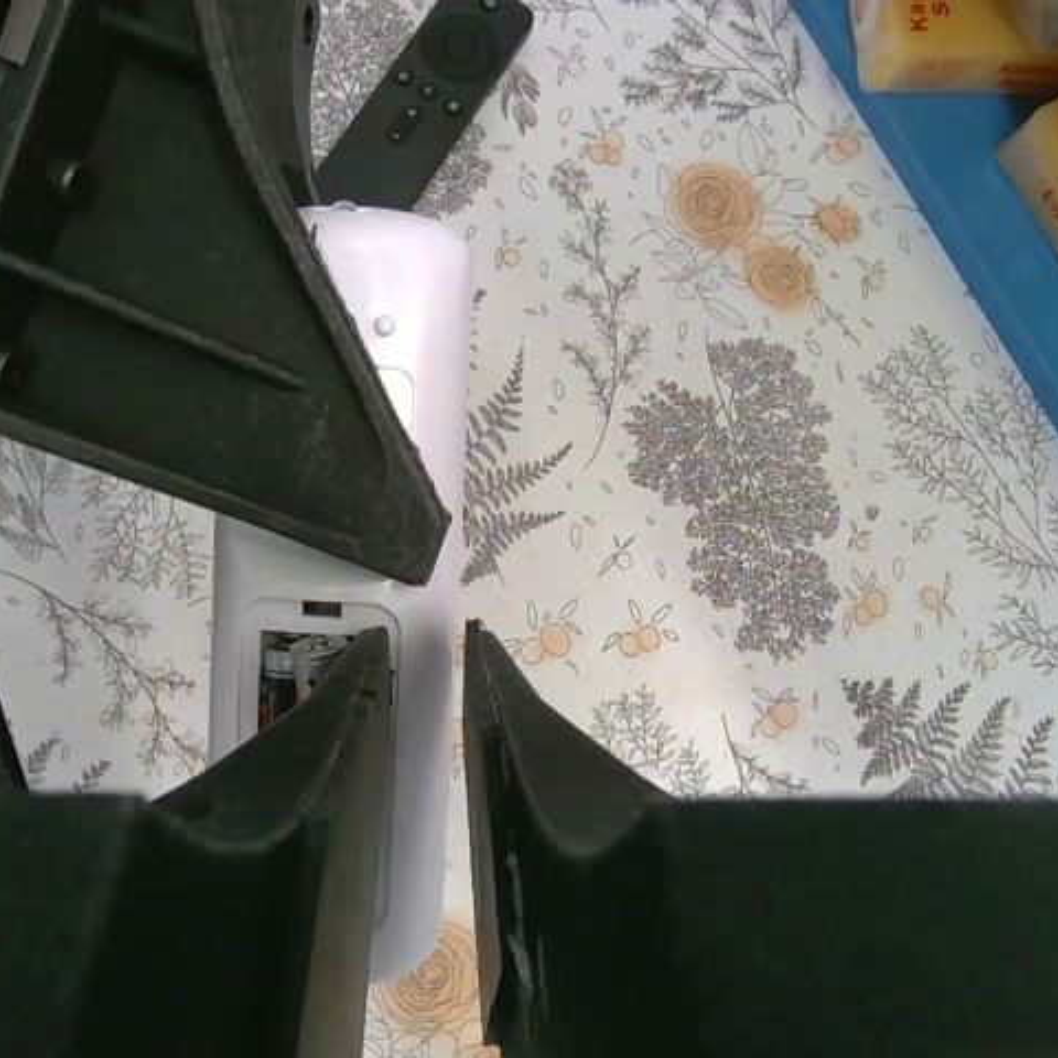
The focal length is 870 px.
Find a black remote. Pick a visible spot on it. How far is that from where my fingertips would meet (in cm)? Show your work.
Where the fingertips would meet: pixel (426, 650), depth ≈ 14.9 cm
Black remote: pixel (382, 164), depth ≈ 34.4 cm
Ahead = object depth - fingertip depth = 34.4 - 14.9 = 19.5 cm
Right of the fingertips ≈ -2.0 cm
Down from the fingertips ≈ -16.8 cm
Distance = √(ahead² + right² + down²) = √(19.5² + (-2.0)² + (-16.8)²) = 25.8 cm
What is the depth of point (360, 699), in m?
0.110
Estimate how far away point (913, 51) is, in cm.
34.6
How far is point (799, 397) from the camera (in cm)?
35.6
